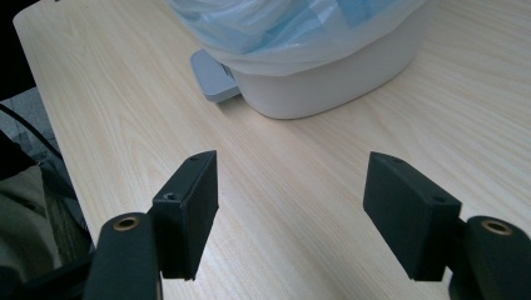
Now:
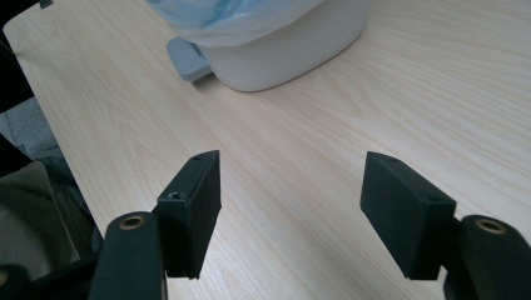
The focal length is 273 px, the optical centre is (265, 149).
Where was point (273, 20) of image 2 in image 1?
[328, 52]
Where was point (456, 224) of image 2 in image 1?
on the gripper
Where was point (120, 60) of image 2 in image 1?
[136, 67]
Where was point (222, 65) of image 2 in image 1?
[255, 91]
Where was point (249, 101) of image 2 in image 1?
[280, 130]
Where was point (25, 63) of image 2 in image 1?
[32, 56]
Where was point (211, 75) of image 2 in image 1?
[239, 97]
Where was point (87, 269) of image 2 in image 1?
on the gripper
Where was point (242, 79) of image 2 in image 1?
[275, 106]
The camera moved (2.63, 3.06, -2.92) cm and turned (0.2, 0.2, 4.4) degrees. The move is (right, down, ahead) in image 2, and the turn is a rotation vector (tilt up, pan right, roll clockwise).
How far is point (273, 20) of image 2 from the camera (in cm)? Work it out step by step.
In image 1: (328, 52)
Lens distortion: small
Corrected for the turn = (328, 52) rotated by (-0.2, -0.2, -4.4) degrees = (319, 49)
Shift in x = 319 - 273 = 46 px
Pixels from centre = 319 - 265 = 54 px
Depth = (focal length * move right - pixels from centre * move ahead) / shift = (273 * 2.63 - 54 * (-2.92)) / 46 = (717.99 - (-157.68)) / 46 = 875.67 / 46 = 19.0 cm
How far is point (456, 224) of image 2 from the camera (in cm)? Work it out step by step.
In image 1: it moves with the camera, so can't triangulate
Estimated depth ≈ 6.8 cm
